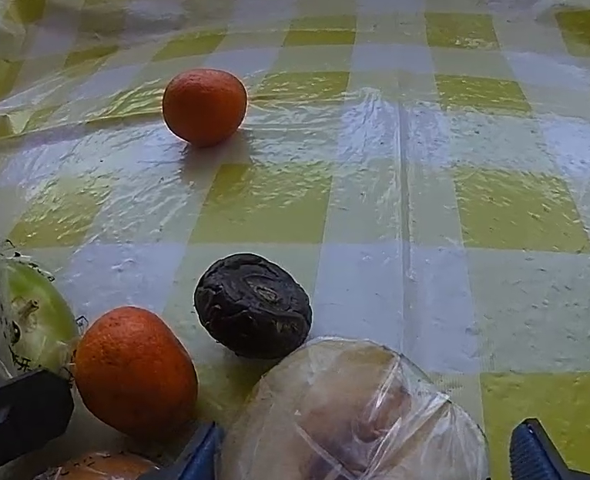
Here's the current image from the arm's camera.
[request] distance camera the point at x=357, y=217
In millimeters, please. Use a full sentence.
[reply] Measured from the camera, the point at x=357, y=217 is 194 mm away.
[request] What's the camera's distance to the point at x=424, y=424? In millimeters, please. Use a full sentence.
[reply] Relative to the camera, the point at x=424, y=424 sits at a depth of 95 mm.
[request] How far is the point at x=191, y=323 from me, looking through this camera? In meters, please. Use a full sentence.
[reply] Along the camera's viewing axis, the point at x=191, y=323 is 0.165 m out.
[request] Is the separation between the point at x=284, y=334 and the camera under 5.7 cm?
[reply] no
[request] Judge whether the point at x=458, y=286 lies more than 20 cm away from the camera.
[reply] no
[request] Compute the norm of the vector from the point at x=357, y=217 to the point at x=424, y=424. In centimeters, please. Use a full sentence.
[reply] The distance separating the point at x=357, y=217 and the point at x=424, y=424 is roughly 11.1 cm.
